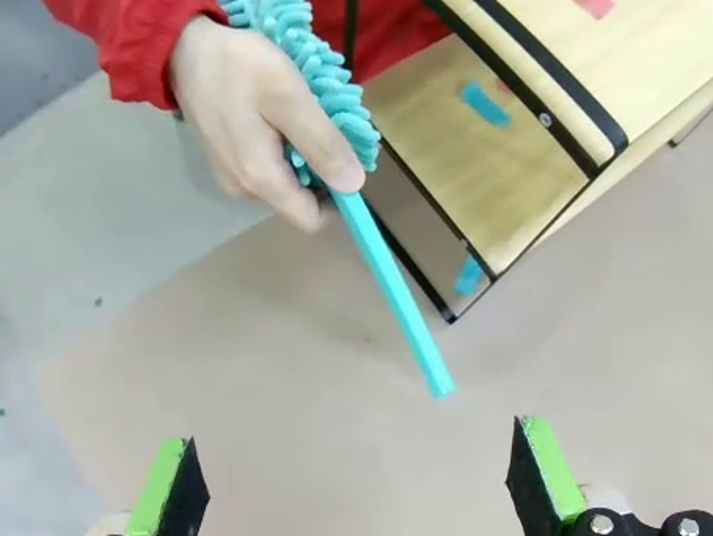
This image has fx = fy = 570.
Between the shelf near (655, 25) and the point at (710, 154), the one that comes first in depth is the shelf near (655, 25).
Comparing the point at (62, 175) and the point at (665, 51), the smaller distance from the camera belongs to the point at (665, 51).
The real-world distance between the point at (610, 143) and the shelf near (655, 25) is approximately 12.0 cm.
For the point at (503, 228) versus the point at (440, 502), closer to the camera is the point at (503, 228).
